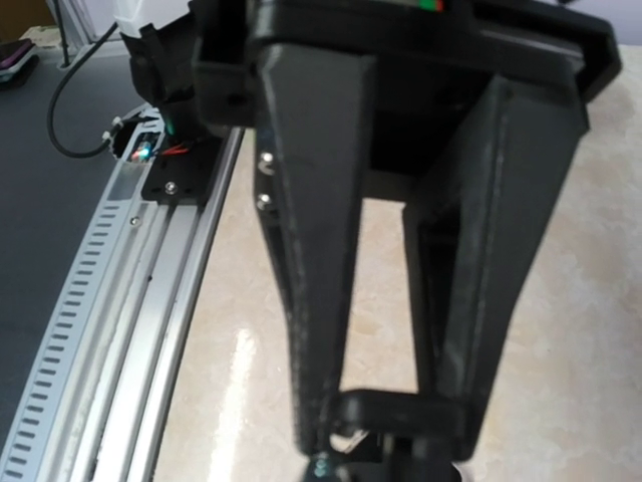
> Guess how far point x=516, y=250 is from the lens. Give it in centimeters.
Somewhere near 9.0 centimeters.
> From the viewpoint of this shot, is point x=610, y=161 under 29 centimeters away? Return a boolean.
False
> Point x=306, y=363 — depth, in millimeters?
Its depth is about 92 millimeters.
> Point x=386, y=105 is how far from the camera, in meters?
Close to 0.102 meters.
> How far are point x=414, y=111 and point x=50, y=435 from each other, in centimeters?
Looks like 38.9 centimeters.
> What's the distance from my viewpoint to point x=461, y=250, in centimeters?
The depth is 9.6 centimeters.
